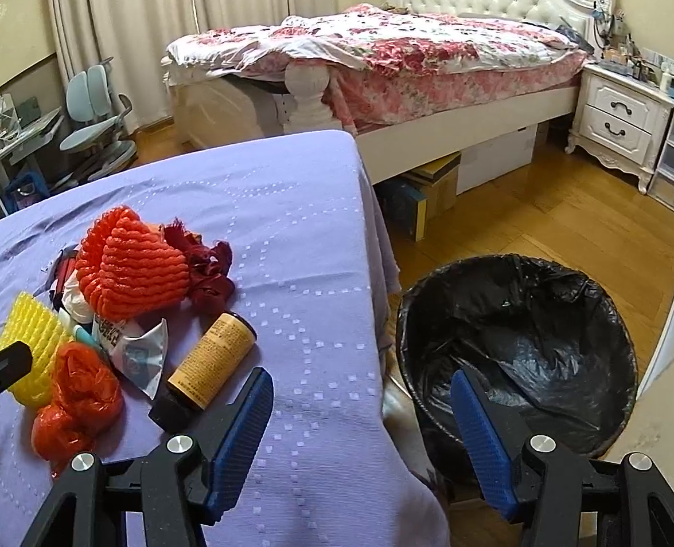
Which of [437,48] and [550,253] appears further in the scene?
[550,253]

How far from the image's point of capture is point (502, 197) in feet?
4.257

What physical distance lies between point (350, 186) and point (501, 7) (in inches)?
96.15

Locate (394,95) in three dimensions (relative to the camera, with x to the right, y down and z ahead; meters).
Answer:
(0.139, -0.456, 0.815)

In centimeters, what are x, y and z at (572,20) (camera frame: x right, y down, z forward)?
(135.3, -154.7, 133.7)

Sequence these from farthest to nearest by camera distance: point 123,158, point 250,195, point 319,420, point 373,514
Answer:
point 123,158 → point 250,195 → point 319,420 → point 373,514

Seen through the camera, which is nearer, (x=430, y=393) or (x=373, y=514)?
(x=373, y=514)

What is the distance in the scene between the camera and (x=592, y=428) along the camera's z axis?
10.05 inches

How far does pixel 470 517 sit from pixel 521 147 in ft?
4.840

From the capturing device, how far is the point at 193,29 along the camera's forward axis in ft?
7.086

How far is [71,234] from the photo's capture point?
1.059 ft

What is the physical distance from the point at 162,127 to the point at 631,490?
10.472 feet

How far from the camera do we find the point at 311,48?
590 millimetres

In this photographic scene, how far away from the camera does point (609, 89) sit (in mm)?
1189

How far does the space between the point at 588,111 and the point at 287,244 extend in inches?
75.80

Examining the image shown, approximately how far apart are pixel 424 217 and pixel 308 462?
1.034m

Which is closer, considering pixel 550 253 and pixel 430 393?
pixel 430 393

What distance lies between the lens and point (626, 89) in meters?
1.107

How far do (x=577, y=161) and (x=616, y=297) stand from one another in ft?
3.355

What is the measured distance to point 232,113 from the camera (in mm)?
1105

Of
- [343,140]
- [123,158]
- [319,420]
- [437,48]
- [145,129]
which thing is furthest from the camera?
[145,129]

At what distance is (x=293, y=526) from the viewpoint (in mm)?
117

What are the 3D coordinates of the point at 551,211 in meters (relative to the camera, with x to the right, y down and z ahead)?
(0.851, -0.258, 1.215)
